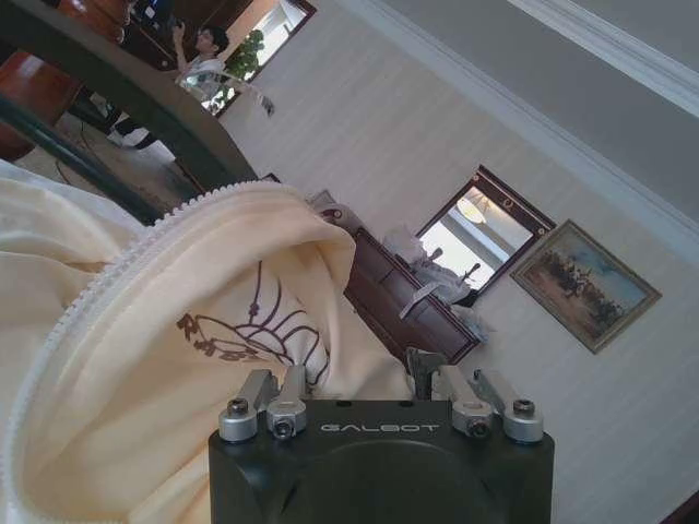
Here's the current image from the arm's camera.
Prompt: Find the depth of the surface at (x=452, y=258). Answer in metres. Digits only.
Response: 3.40

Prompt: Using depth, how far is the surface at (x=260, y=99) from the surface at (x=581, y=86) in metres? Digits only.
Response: 2.79

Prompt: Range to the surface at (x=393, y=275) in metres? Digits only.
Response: 3.06

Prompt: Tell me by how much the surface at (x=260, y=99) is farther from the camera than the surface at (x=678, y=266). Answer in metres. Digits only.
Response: 1.20

